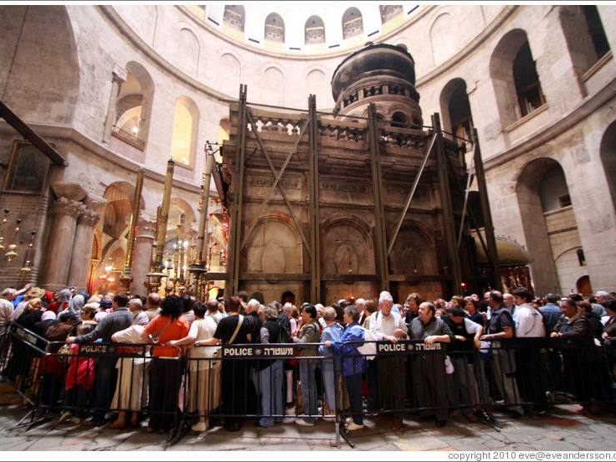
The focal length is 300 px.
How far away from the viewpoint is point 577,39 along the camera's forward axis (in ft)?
50.5

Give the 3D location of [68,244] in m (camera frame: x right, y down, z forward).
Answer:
(-10.78, 0.62, 12.93)

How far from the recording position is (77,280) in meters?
13.3

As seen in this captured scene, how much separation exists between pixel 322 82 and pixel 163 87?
49.4 ft

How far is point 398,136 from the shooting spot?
37.7 ft

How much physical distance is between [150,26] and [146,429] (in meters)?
24.8

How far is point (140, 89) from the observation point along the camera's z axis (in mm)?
22352

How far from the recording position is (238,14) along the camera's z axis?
27979mm

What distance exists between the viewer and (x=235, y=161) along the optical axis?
9601mm

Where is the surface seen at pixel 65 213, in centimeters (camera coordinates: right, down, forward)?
(-1096, -82, 1300)

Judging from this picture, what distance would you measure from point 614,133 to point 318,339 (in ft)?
52.5

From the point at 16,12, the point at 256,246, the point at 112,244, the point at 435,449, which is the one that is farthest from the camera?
the point at 112,244

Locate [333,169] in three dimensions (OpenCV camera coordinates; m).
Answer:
(0.89, -2.19, 10.58)

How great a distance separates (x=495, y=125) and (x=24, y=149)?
966 inches

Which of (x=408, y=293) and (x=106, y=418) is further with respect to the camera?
(x=408, y=293)

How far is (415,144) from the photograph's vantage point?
1161 cm

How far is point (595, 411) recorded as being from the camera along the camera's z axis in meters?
4.91

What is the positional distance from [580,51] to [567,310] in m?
16.8

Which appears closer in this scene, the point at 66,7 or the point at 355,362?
the point at 355,362

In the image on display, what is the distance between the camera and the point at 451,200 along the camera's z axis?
1196 cm

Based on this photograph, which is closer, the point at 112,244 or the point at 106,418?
the point at 106,418

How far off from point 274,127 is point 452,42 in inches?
775

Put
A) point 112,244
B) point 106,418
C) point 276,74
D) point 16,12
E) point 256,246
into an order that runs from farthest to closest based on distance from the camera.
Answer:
point 276,74
point 112,244
point 16,12
point 256,246
point 106,418
